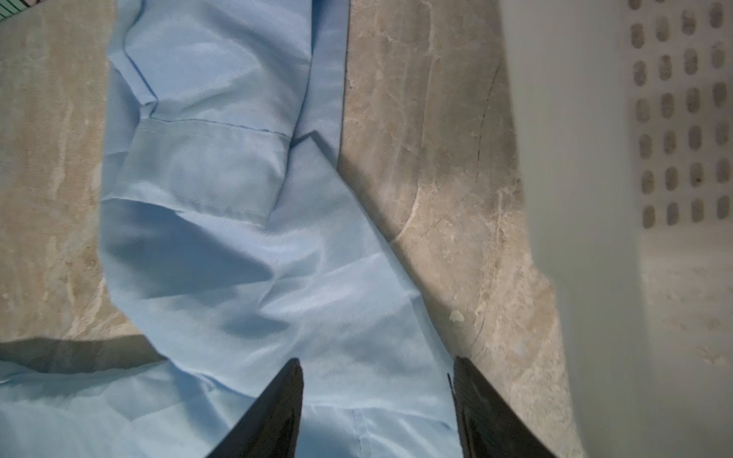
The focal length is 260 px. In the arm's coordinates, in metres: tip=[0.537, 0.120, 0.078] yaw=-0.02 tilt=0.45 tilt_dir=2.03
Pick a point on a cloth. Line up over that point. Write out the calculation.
Cloth: at (255, 274)
Going straight down, the gripper lands at: (395, 307)
Error right in the picture ≈ -0.099 m
Error up in the picture ≈ 0.013 m
Picture right, in the arm's axes = (cos(yaw), sin(yaw)) = (cos(-0.02), sin(-0.02)) = (1.000, -0.020)
Picture up, in the arm's axes = (-sin(yaw), cos(yaw)) = (0.020, 1.000)
Move = error right × picture right + error up × picture up = -0.099 × (1.000, -0.020) + 0.013 × (0.020, 1.000) = (-0.099, 0.015) m
New position = tip + move = (0.537, 0.120) + (-0.099, 0.015) = (0.438, 0.135) m
Length of the move = √((-0.099)² + 0.015²) = 0.100 m
Lined up to begin with (within 0.02 m)? 0.100 ≥ 0.02, so no
